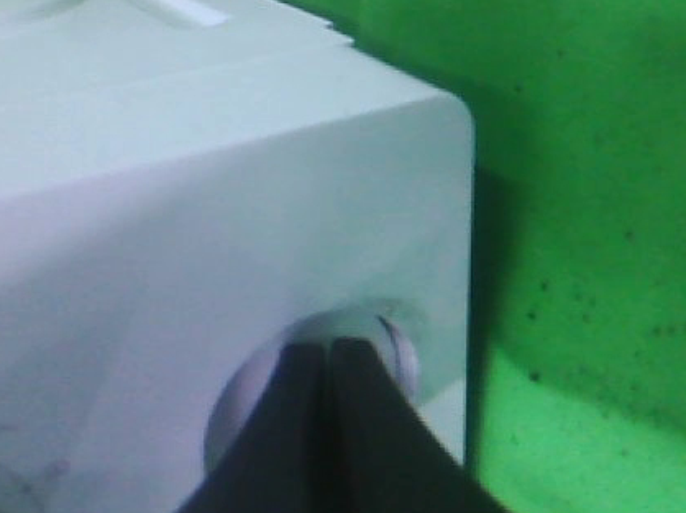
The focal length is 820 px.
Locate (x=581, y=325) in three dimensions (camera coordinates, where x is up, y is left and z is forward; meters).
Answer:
(-0.010, -0.035, 0.124)

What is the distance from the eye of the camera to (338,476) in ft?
0.315

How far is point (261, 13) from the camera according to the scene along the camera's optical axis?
157 mm

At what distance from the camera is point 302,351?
11.3 centimetres

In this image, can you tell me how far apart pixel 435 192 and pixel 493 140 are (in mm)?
23

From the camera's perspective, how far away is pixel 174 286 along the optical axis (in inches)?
3.89

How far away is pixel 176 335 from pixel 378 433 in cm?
2.8

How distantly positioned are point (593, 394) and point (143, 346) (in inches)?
2.65

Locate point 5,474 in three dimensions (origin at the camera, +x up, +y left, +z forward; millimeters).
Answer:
(-25, 40, 98)

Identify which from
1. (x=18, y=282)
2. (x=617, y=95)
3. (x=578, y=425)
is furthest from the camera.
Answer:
(x=578, y=425)

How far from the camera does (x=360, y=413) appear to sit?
0.096 metres

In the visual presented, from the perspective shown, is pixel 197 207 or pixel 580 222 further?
pixel 580 222

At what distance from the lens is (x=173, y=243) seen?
3.80 inches

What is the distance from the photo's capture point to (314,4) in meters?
0.173

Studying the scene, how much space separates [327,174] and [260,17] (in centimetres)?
6.3

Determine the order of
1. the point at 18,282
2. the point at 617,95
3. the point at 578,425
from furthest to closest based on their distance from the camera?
the point at 578,425 → the point at 617,95 → the point at 18,282

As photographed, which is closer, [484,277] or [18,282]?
[18,282]

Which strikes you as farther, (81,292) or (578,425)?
(578,425)

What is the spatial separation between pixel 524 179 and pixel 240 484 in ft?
0.224

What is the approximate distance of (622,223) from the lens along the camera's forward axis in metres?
0.113

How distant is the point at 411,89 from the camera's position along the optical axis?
4.57 inches

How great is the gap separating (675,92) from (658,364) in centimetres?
3.7

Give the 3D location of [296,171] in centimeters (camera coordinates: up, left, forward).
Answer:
(1.1, 0.6, 10.2)
